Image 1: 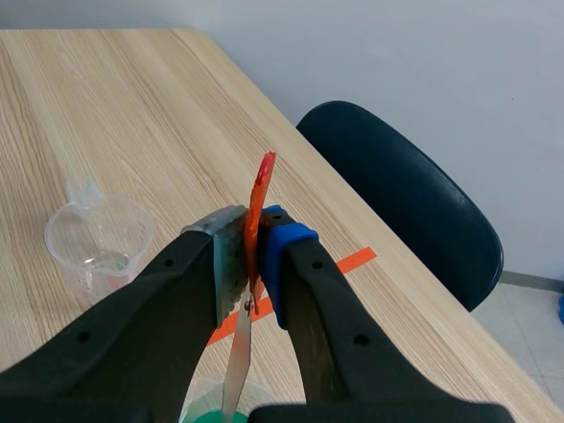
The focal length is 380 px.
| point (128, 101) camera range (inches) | 24.7 |
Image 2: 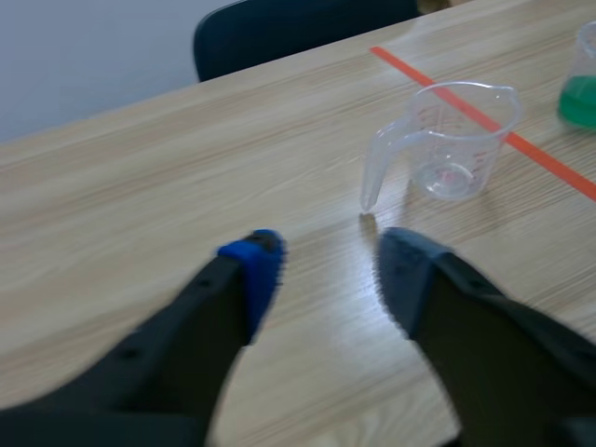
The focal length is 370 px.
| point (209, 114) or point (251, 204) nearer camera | point (251, 204) |
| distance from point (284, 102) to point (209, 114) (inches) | 4.3 |
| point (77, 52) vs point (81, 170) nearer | point (81, 170) |
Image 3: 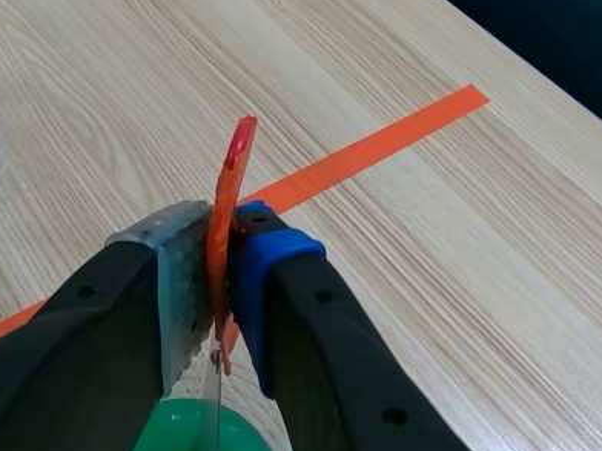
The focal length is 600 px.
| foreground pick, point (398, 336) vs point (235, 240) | point (235, 240) |
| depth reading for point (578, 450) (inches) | 11.6 |
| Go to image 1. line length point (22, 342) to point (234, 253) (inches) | 13.7 |
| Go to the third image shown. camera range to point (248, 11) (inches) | 17.5 |
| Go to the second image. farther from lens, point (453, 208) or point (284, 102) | point (284, 102) |
